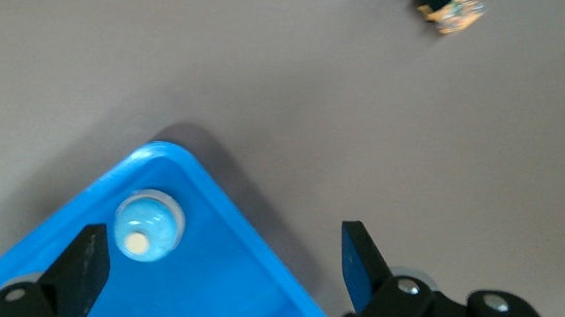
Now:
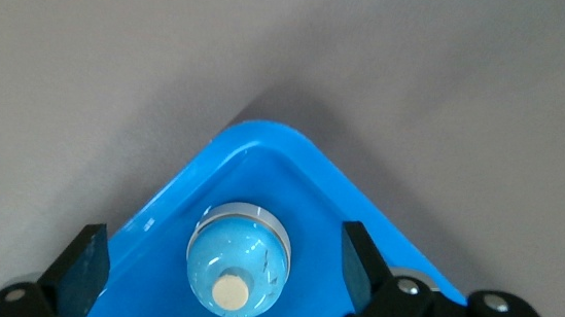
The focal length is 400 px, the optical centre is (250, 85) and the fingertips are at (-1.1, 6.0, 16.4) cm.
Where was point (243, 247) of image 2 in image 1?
[149, 218]
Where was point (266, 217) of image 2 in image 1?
[169, 201]
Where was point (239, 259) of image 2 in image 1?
[145, 224]
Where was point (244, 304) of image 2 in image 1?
[145, 251]
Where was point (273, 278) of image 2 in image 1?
[166, 238]
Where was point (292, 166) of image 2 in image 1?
[186, 174]
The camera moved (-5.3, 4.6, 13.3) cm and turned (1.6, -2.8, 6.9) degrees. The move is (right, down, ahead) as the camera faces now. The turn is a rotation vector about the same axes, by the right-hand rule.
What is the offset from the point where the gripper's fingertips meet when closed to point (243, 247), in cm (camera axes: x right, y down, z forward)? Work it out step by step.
Match in image 1: (149, 218)
Lens distortion: small
Without the rotation = (149, 218) rotated by (-1.6, 2.8, -6.9) degrees = (186, 239)
Parallax in x = 186 − 243 = -57 px
Pixels from centre = 186 − 250 = -64 px
Depth = (focal length × move right − pixels from centre × move ahead) ÷ parallax = (400 × (-5.3) − (-64) × 13.3) ÷ (-57) = (-2120 − (-851.2)) ÷ (-57) = -1268.8 ÷ (-57) = 22.3 cm
Right of the camera = (x − centre x) × depth ÷ focal length = (243 − 250) × 22.3 ÷ 400 = -0.4 cm
Down from the camera = (y − centre y) × depth ÷ focal length = (247 − 85) × 22.3 ÷ 400 = 9.0 cm
Offset = (right, down, depth) − fingertips = (-0.4, 9.0, 22.3) − (-1.1, 6.0, 16.4) = (0.7, 3.0, 5.9) cm
Between the fingers? no
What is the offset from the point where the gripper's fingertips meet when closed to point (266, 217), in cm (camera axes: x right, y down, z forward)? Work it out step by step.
Match in image 1: (169, 201)
Lens distortion: small
Without the rotation = (169, 201) rotated by (-1.6, 2.8, -6.9) degrees = (204, 220)
Parallax in x = 204 − 266 = -62 px
Pixels from centre = 204 − 250 = -46 px
Depth = (focal length × move right − pixels from centre × move ahead) ÷ parallax = (400 × (-5.3) − (-46) × 13.3) ÷ (-62) = (-2120 − (-611.8)) ÷ (-62) = -1508.2 ÷ (-62) = 24.3 cm
Right of the camera = (x − centre x) × depth ÷ focal length = (266 − 250) × 24.3 ÷ 400 = 1.0 cm
Down from the camera = (y − centre y) × depth ÷ focal length = (217 − 85) × 24.3 ÷ 400 = 8.0 cm
Offset = (right, down, depth) − fingertips = (1.0, 8.0, 24.3) − (-1.1, 6.0, 16.4) = (2.1, 2.0, 7.9) cm
Between the fingers? no
